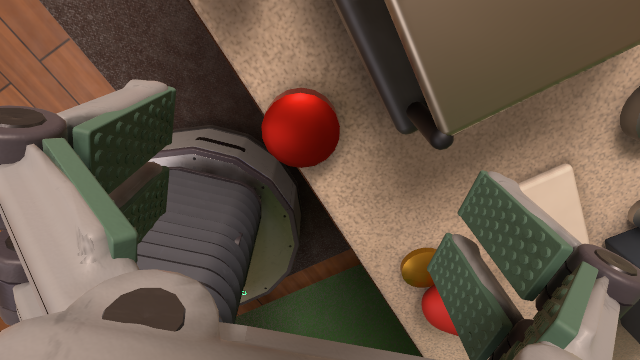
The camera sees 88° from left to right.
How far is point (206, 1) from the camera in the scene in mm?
287

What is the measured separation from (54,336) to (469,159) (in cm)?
38.0

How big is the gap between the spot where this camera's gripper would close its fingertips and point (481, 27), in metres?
0.133

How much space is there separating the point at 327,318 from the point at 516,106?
40.71 inches

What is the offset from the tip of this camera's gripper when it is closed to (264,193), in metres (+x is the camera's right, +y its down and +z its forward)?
(-0.156, 0.034, 0.804)

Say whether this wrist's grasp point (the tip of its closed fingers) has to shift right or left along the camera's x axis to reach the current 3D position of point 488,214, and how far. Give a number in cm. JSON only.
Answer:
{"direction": "right", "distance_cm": 5.9}

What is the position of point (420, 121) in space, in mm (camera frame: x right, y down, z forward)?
(72, -42, 238)

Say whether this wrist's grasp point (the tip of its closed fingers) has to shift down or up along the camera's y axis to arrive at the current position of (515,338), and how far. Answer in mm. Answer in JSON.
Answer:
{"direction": "down", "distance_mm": 42}

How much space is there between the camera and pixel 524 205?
0.339 ft

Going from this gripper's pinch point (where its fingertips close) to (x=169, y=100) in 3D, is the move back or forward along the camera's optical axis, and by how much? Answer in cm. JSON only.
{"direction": "back", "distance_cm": 2.1}

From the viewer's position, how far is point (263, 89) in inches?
12.70

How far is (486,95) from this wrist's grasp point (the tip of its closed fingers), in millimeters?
132

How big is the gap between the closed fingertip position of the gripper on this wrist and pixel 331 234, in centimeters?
119.6

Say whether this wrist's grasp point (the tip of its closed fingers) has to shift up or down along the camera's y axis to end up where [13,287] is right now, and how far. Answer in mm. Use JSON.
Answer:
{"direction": "down", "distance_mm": 20}

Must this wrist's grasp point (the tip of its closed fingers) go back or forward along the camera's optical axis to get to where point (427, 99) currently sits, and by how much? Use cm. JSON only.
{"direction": "forward", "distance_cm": 7.2}

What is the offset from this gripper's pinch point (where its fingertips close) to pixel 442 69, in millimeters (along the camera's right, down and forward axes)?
(70, -67, 60)

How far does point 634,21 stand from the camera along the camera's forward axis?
0.179 metres

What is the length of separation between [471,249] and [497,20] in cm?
12.8

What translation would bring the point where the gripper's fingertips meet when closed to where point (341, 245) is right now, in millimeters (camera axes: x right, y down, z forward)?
(87, 259, 1203)

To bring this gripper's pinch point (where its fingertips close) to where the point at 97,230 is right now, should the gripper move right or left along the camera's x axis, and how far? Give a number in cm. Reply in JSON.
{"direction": "left", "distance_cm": 3.1}
